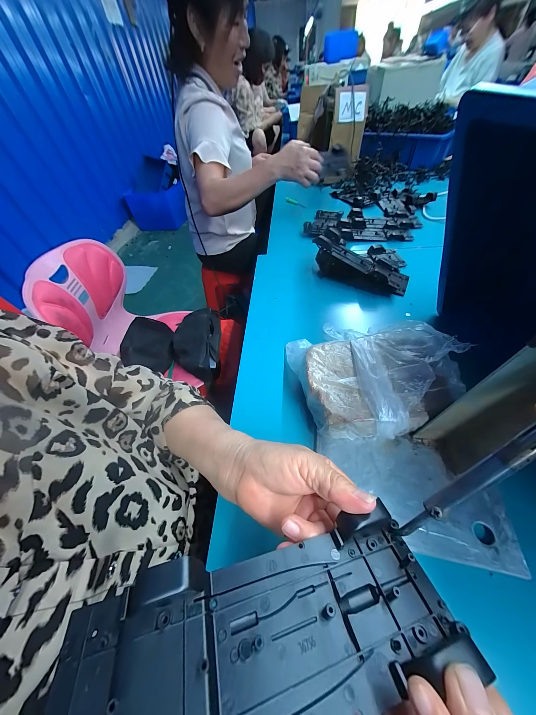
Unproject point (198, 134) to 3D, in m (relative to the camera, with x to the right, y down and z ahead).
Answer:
(-0.209, -0.669, 0.697)

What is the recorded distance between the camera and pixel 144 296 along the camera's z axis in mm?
1840

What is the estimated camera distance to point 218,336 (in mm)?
706

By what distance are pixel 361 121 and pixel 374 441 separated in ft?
3.58

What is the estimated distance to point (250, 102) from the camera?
1704 mm

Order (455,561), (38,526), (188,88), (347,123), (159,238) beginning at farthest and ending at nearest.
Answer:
(159,238), (347,123), (188,88), (455,561), (38,526)

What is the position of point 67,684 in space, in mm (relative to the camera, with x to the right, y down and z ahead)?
(-87, 141, 100)

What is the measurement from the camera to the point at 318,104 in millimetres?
852

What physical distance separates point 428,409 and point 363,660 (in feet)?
0.71

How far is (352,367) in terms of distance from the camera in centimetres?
29.6

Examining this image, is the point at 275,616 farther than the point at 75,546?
No

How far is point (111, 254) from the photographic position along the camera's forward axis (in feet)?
2.12

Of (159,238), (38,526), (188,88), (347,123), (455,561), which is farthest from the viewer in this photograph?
(159,238)

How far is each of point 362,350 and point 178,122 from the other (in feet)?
2.97

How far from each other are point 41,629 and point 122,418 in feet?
0.48

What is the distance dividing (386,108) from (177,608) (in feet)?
5.27

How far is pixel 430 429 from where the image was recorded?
26.8 centimetres

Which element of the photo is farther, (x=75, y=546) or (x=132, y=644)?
(x=75, y=546)

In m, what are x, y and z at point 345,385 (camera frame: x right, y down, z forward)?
(0.093, 0.034, 0.281)

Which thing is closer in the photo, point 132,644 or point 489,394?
point 132,644

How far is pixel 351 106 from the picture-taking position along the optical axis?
0.77 m

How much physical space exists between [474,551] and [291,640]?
0.22m

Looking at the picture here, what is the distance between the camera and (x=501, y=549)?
226 millimetres
